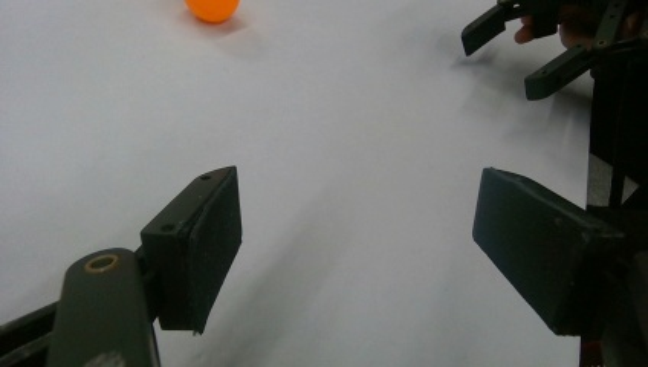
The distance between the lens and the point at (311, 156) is 19 cm.
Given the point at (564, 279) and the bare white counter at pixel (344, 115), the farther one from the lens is the bare white counter at pixel (344, 115).
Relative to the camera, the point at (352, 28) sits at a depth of 29 cm.
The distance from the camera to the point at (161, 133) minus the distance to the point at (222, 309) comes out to 4 cm.
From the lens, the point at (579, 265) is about 7 cm away.
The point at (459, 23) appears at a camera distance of 35 cm.
